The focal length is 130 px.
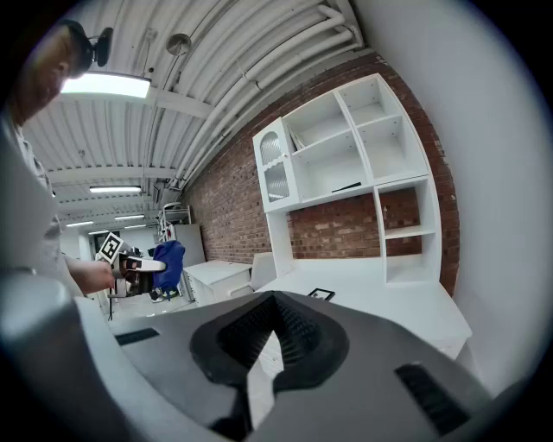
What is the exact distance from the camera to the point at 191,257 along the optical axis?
2157 mm

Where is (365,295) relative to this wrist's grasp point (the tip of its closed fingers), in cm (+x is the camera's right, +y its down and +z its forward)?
(41.9, 28.1, 38.8)

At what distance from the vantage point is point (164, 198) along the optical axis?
2877 mm

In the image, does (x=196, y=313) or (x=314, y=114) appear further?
(x=314, y=114)

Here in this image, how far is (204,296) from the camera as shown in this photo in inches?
50.23

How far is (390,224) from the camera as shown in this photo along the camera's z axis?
0.713 m

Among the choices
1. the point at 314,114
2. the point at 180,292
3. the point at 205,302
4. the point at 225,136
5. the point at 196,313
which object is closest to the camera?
the point at 196,313

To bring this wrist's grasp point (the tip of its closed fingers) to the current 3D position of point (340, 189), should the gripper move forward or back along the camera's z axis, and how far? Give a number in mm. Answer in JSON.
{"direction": "forward", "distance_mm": 585}

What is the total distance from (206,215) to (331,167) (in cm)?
214.5

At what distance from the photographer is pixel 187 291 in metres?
1.836

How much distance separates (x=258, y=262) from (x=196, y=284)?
885 mm

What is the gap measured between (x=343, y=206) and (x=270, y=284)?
0.775 m

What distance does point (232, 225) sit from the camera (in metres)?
1.746

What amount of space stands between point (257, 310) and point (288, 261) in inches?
40.54

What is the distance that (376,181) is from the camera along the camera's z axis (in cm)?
52.1

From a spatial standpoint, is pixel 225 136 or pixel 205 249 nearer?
pixel 225 136

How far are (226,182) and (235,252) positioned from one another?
1.007 meters

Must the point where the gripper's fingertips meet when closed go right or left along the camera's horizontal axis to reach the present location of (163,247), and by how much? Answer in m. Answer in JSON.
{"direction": "left", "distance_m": 0.287}

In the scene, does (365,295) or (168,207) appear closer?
(365,295)

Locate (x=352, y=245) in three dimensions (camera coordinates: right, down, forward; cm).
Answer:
(56.4, 16.1, 89.0)

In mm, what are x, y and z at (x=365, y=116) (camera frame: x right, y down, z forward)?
(625, -762, 659)

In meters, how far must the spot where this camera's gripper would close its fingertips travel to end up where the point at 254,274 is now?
1.355

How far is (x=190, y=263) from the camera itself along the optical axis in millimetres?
2128

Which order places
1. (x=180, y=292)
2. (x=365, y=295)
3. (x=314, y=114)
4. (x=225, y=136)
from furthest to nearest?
(x=180, y=292) → (x=225, y=136) → (x=314, y=114) → (x=365, y=295)

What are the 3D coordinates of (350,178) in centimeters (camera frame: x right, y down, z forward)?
(49.8, -31.2, 78.7)

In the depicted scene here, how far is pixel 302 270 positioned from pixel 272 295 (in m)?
0.995

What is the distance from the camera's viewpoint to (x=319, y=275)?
0.851m
